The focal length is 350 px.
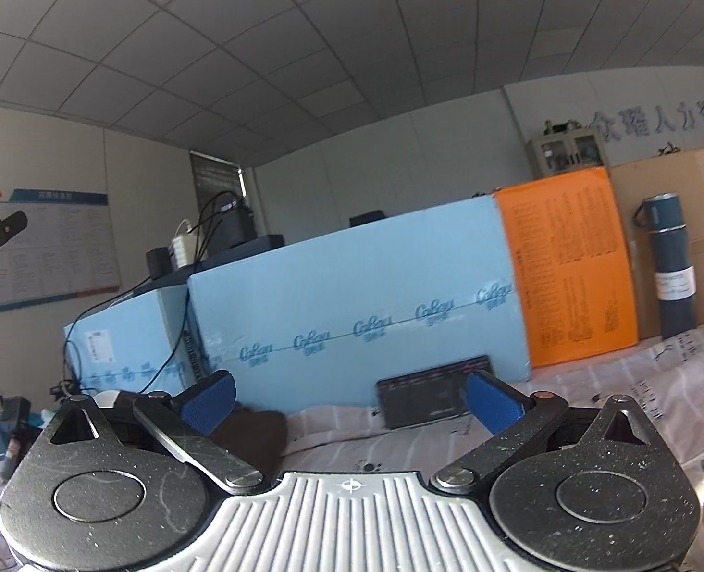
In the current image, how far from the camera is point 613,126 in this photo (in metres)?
3.003

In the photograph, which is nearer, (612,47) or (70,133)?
(70,133)

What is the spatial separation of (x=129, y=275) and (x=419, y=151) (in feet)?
10.422

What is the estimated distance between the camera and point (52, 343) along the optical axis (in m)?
1.673

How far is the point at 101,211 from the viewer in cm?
222.2

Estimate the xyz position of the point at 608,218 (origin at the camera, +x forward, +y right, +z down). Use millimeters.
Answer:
(428, 380, -100)

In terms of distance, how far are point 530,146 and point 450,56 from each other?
1281mm

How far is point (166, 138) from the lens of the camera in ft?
9.481

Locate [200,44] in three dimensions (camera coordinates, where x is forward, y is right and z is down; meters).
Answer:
(1.785, -0.971, -1.559)

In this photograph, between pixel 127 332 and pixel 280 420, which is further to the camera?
pixel 127 332

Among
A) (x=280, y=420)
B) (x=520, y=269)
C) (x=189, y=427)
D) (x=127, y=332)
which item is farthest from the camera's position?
(x=127, y=332)

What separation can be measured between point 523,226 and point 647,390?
30.0 cm

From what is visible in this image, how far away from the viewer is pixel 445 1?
1.843m

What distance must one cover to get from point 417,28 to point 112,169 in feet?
8.689

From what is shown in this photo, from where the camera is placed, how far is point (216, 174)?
3.822 meters

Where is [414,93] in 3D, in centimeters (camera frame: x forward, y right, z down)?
(335.3, 65.6, -200.8)

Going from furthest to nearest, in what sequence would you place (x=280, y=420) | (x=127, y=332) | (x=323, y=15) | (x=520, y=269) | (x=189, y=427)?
1. (x=323, y=15)
2. (x=127, y=332)
3. (x=520, y=269)
4. (x=280, y=420)
5. (x=189, y=427)

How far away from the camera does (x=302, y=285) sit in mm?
485

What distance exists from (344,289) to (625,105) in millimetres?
4548

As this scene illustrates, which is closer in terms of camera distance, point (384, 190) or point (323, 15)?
point (323, 15)

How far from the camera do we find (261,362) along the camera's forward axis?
1.625 feet

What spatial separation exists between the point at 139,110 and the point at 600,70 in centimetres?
482.3

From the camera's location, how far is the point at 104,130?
2.280 meters
